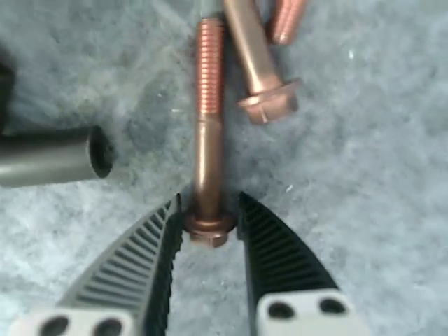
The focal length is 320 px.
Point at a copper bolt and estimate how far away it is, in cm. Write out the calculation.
Position in the image: (207, 224)
Endpoints: (209, 18), (209, 246)
Apparent size = 246 - 18 = 228 px
True size ≈ 7.2 cm
Distance = focal length × true size / apparent size = 320 × 7.2 / 228 = 10.1 cm
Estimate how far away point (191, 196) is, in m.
0.119
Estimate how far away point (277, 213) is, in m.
0.121
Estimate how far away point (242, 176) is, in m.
0.116
